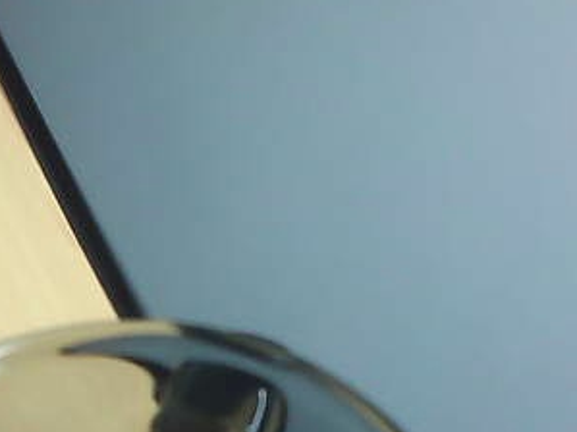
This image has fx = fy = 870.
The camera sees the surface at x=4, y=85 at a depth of 214.7 cm.
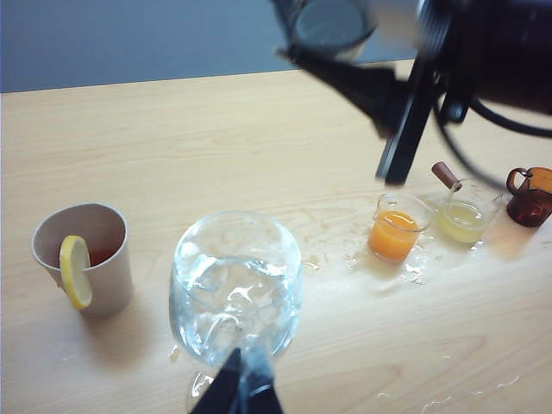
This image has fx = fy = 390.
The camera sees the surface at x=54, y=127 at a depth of 56.6 cm.
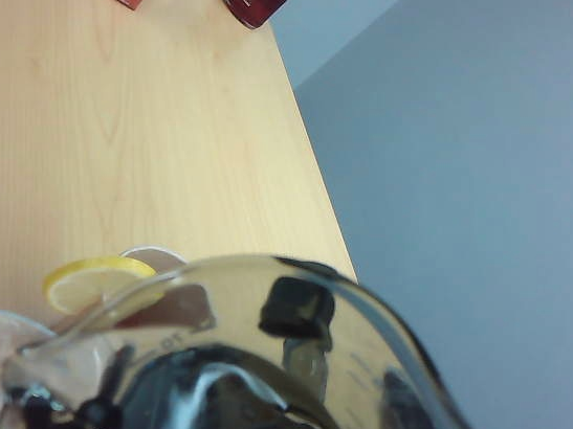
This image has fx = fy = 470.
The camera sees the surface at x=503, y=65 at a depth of 168.7 cm.
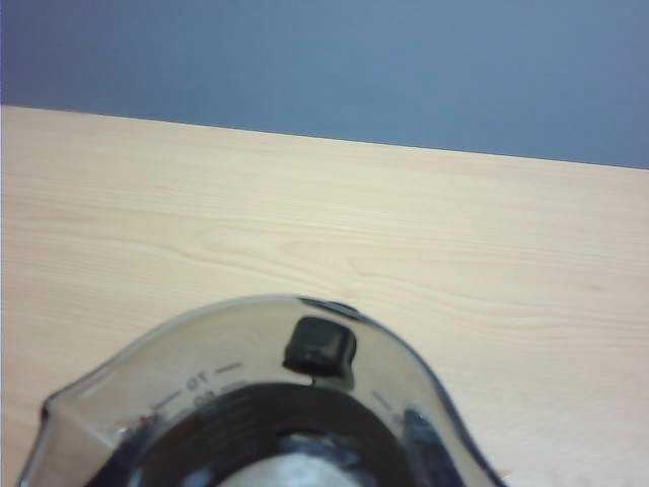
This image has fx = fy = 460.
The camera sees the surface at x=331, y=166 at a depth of 43.7 cm.
